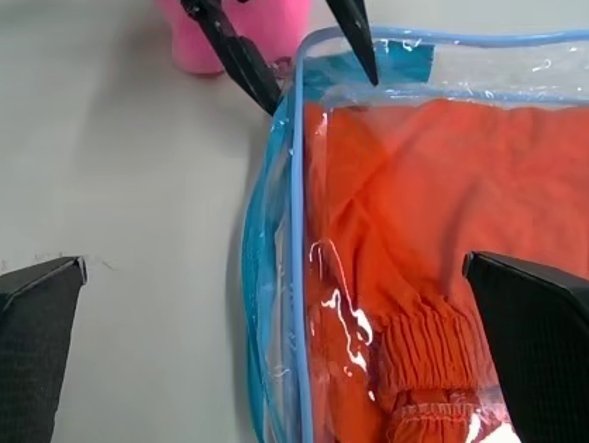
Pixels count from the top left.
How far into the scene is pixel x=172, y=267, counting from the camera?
24.6 cm.
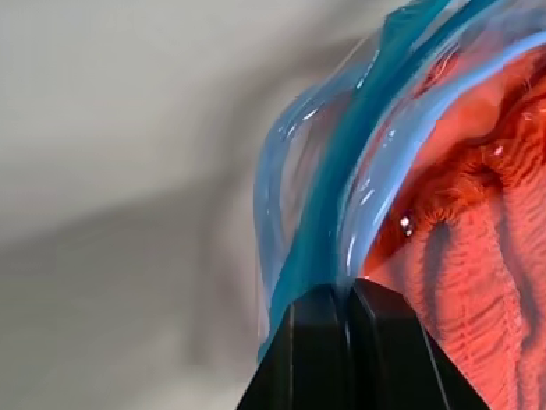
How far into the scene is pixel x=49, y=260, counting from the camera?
12.5 cm.
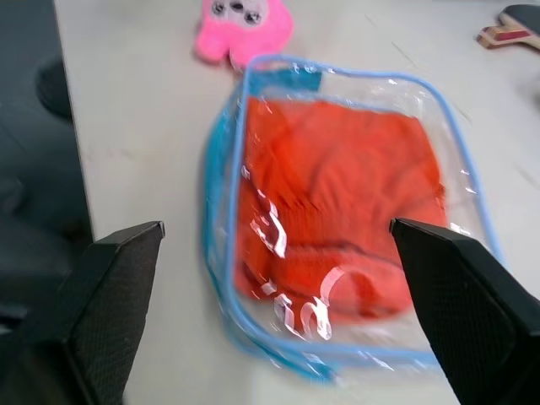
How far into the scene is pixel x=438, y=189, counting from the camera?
26.7 cm.
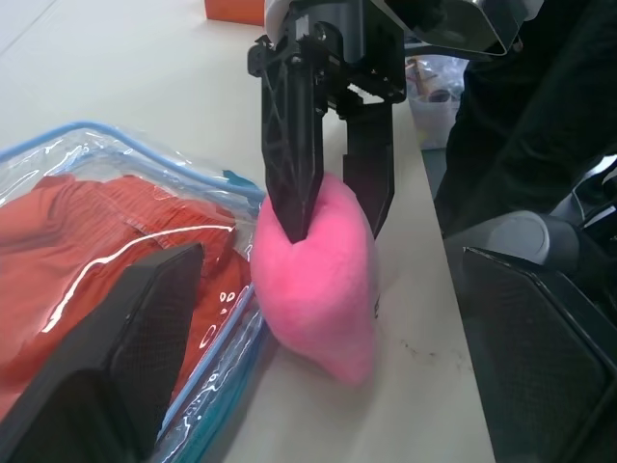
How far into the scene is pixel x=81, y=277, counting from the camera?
19.9 cm.
